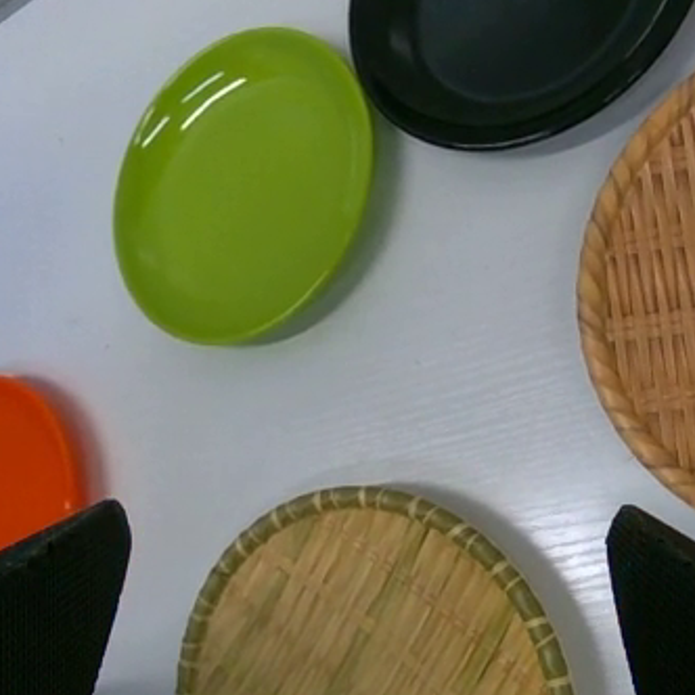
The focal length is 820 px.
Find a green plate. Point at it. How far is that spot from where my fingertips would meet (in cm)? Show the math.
Where the fingertips would meet: pixel (364, 524), depth: about 14.9 cm
Green plate: pixel (241, 195), depth: about 39.1 cm
Ahead = object depth - fingertip depth = 39.1 - 14.9 = 24.2 cm
Right of the fingertips: about -6.8 cm
Down from the fingertips: about -12.5 cm
Straight-line distance = sqrt(ahead^2 + right^2 + down^2) = sqrt(24.2^2 + (-6.8)^2 + (-12.5)^2) = 28.1 cm
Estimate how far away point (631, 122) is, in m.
0.31
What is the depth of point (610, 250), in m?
0.29
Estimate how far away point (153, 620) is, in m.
0.40
